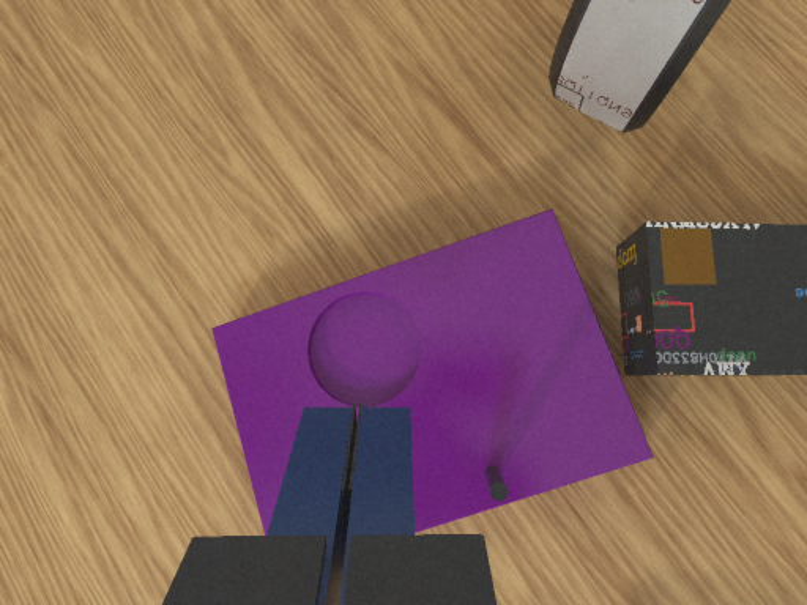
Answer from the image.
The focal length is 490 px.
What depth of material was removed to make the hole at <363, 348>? approx. 0.4 cm
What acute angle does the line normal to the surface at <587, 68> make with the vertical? approx. 79 deg
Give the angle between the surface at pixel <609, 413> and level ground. approx. 0 deg
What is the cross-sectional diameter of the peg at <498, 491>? approx. 0.5 cm
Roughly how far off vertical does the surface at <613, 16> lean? approx. 32 deg
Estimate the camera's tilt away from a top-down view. approx. 11 deg
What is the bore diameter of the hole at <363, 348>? approx. 4.1 cm
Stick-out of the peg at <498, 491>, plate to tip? approx. 2.7 cm
